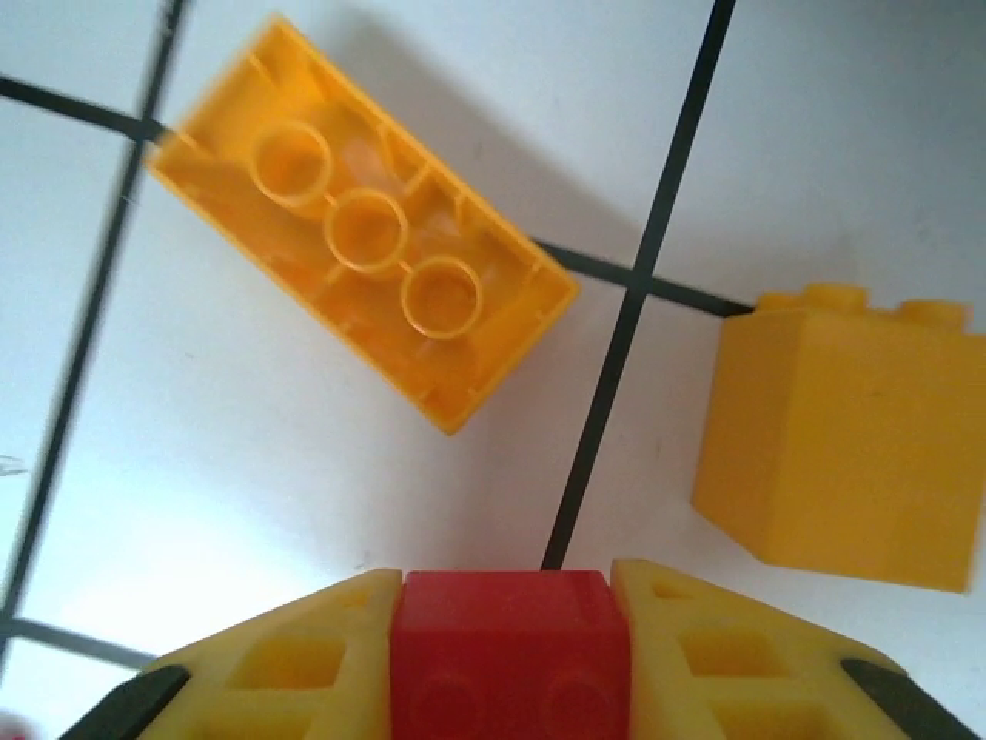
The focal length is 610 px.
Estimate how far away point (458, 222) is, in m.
0.104
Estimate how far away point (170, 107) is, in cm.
11.5
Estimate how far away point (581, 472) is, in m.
0.119
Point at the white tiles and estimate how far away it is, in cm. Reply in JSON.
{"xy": [308, 492], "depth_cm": 11.9}
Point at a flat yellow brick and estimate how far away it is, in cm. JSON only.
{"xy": [362, 218], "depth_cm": 9.7}
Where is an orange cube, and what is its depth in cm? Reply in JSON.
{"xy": [840, 446], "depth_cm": 8.8}
